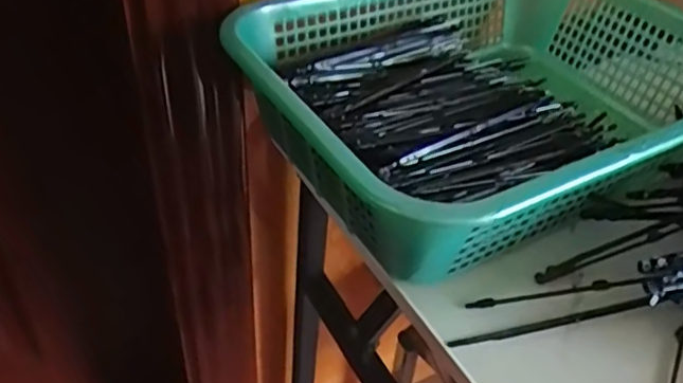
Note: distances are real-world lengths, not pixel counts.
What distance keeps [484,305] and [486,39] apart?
0.358 m

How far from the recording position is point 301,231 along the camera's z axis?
0.738 meters

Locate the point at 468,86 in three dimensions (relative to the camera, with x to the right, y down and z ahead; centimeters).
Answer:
(10.6, -8.8, 53.8)

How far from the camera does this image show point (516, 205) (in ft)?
1.203

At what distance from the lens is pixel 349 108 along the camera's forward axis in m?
0.466

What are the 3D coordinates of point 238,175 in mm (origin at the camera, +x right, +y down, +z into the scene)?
(-110, -18, 686)

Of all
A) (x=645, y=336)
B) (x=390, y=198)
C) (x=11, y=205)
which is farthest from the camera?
(x=11, y=205)

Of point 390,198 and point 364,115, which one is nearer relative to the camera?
point 390,198

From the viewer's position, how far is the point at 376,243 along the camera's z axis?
447mm

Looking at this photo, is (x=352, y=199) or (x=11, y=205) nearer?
(x=352, y=199)

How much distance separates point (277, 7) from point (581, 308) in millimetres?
335

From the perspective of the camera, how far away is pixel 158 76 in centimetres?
56.9

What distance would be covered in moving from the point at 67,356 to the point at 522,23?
1.128m

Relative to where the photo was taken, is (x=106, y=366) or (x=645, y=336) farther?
(x=106, y=366)

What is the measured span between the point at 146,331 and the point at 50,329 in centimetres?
21.0

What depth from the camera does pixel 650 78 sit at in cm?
61.3

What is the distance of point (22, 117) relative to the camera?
90.5 centimetres

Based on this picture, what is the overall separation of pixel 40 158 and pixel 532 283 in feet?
2.651

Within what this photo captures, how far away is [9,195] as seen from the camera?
1.043 meters

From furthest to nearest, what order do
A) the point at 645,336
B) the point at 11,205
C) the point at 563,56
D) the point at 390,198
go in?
the point at 11,205 > the point at 563,56 > the point at 645,336 > the point at 390,198

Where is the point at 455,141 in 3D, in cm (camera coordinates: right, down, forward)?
(7.9, -3.5, 44.3)

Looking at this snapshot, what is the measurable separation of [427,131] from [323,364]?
2.141 ft

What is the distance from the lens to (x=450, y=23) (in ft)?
2.161
